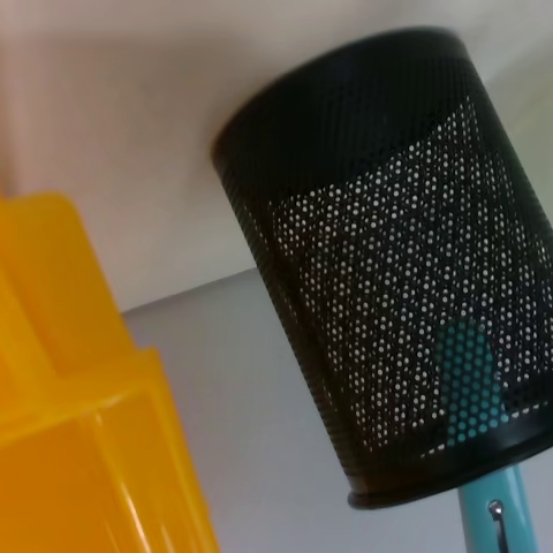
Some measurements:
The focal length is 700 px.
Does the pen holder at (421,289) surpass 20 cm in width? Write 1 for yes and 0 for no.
0

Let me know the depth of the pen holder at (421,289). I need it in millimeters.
approx. 162 mm

